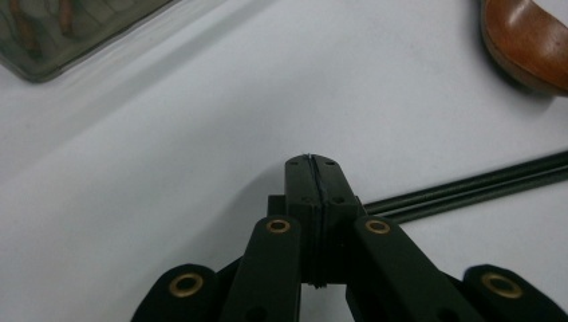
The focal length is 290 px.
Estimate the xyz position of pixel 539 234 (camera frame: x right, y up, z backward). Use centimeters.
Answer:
(10.4, -3.0, -11.8)

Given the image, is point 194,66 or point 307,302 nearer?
point 307,302

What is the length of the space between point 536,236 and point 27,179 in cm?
20.7

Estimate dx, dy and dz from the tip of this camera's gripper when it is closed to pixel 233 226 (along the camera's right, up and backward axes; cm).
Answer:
(-2.9, -1.8, 0.0)

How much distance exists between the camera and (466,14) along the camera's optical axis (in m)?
0.153

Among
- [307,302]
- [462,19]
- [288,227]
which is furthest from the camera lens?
[462,19]

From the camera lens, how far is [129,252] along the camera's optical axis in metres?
0.109

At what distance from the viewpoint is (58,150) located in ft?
0.393

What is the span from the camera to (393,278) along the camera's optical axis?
54mm

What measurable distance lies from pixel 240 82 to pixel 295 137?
0.121 ft

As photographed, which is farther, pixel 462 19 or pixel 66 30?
pixel 462 19

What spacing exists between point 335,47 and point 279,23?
31 mm

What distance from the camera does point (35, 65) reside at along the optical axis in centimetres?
12.7

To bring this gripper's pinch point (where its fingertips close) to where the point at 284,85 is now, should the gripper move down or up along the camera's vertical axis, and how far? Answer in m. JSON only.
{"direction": "up", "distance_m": 0.042}

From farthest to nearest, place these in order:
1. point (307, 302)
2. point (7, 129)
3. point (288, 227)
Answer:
1. point (7, 129)
2. point (307, 302)
3. point (288, 227)

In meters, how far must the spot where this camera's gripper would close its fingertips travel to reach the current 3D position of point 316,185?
0.029

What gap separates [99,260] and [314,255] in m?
0.083

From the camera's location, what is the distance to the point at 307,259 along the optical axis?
3.04 inches

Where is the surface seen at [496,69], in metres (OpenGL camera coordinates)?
(0.105, 0.045, -0.143)

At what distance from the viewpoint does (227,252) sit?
0.110m

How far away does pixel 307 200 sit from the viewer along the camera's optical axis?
0.077m

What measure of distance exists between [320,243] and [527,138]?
11.9 cm

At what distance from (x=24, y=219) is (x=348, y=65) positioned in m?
0.151

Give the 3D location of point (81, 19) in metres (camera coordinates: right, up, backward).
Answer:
(-0.094, 0.066, -0.134)

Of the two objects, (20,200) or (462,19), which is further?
(462,19)

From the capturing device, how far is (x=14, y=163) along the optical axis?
117mm

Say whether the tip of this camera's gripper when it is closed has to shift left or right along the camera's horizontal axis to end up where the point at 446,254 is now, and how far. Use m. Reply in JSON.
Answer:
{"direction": "right", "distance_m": 0.054}
